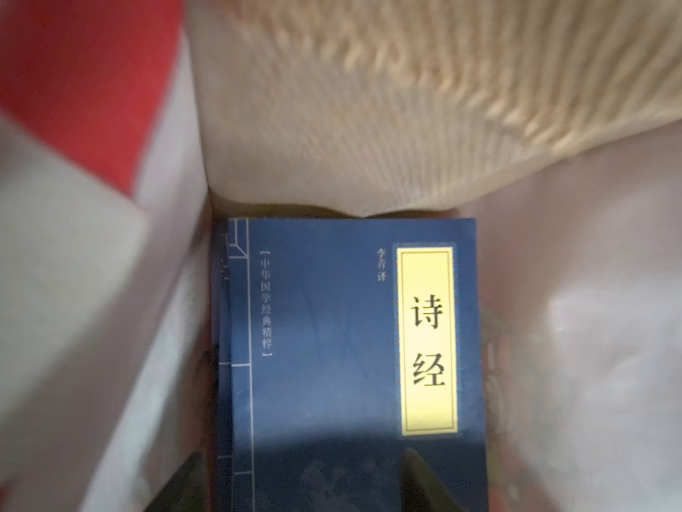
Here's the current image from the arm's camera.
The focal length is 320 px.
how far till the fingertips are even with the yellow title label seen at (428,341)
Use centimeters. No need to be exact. 6
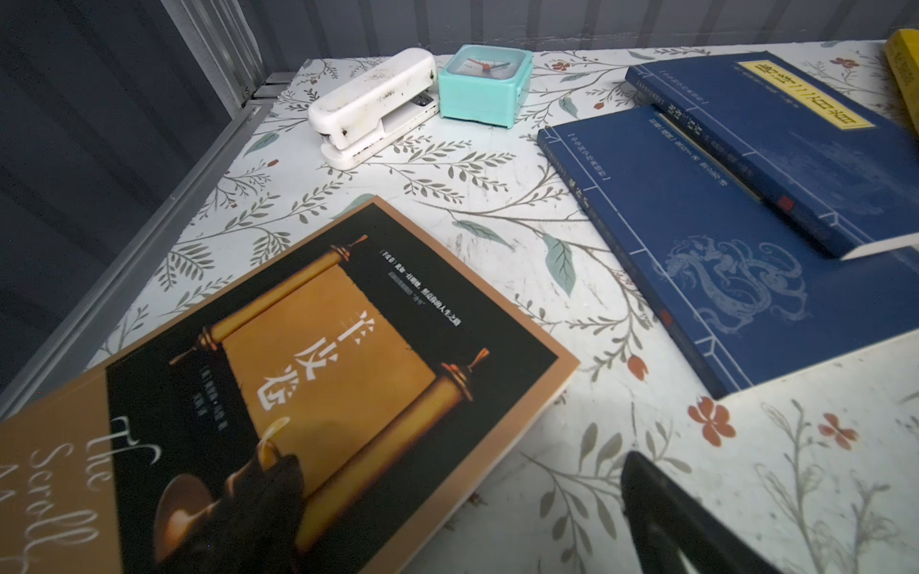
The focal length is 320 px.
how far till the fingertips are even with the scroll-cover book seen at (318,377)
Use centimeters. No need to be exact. 3
